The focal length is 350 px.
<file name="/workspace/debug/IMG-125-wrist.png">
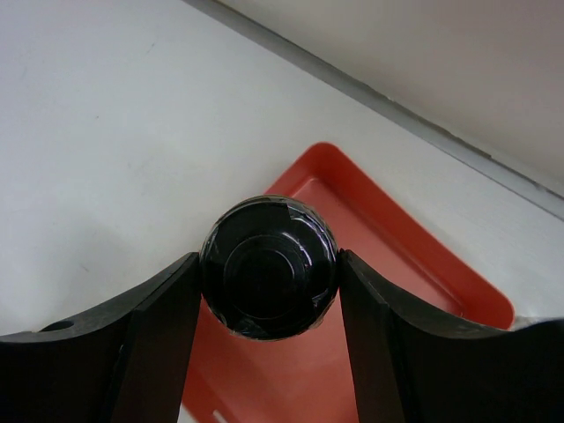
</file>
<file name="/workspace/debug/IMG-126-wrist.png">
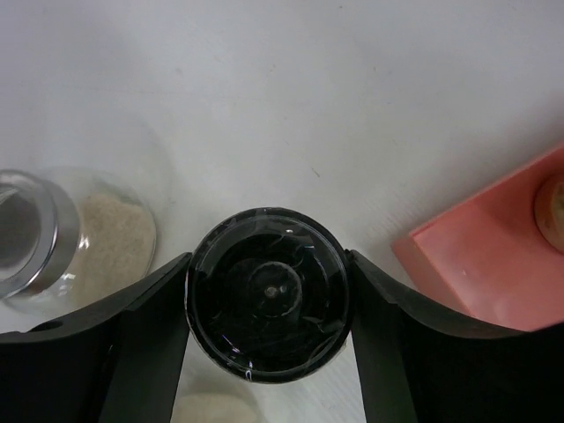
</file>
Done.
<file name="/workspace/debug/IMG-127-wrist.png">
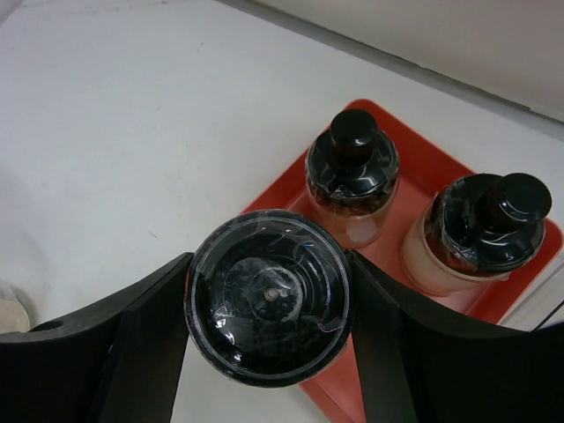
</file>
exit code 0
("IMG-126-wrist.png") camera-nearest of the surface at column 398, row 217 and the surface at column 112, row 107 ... the surface at column 398, row 217
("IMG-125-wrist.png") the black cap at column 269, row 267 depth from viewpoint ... 5.0 inches
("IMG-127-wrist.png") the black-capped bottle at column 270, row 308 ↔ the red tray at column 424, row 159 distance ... 8.5 inches
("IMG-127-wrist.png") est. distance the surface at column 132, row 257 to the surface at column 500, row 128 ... 14.5 inches
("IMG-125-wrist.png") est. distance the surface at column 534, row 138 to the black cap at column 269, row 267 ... 11.0 inches
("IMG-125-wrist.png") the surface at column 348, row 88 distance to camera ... 13.8 inches
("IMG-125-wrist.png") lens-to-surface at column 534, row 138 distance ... 11.3 inches
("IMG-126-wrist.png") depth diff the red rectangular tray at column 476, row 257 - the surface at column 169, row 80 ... -2.1 inches
